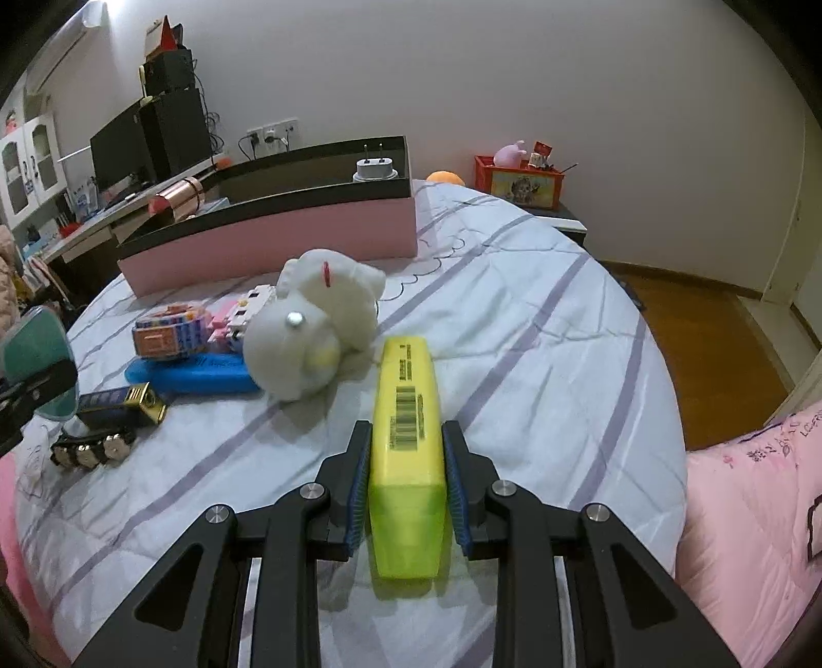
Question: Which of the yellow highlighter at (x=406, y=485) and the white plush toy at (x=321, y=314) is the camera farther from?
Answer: The white plush toy, it's more distant.

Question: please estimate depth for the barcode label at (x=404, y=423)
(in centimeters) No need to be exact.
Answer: I'd estimate 11 cm.

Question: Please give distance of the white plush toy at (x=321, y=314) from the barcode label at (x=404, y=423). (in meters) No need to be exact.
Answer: I get 0.05 m.

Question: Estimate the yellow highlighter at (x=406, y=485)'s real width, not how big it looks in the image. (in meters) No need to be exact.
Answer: About 0.02 m, judging by the image.

